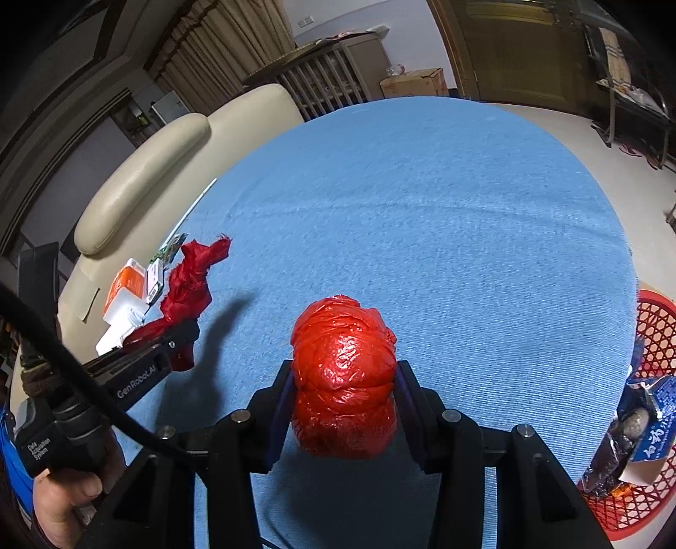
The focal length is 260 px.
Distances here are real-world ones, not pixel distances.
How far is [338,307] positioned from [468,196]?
190mm

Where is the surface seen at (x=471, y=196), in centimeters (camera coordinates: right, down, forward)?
(12.7, -10.0, 21.9)

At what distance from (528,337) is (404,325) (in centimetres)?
8.9

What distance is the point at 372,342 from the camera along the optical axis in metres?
0.109

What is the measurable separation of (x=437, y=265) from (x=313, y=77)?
2207mm

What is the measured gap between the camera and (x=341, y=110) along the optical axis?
1.825ft

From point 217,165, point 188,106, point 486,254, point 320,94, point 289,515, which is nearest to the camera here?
point 289,515

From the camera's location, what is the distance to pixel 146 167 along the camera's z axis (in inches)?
18.65

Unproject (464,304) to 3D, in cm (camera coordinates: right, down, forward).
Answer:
(8.6, 0.5, 16.8)

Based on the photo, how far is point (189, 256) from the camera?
0.191 metres

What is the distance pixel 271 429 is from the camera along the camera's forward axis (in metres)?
0.072

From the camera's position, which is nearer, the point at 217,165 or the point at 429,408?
the point at 429,408

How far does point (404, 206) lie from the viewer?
0.249 meters

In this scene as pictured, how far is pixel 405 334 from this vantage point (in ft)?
0.579

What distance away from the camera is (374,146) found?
35.3 centimetres

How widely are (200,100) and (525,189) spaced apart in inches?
177.83

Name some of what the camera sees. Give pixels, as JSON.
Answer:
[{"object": "blue printed packet", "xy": [659, 422]}]

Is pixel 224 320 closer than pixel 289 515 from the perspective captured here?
No
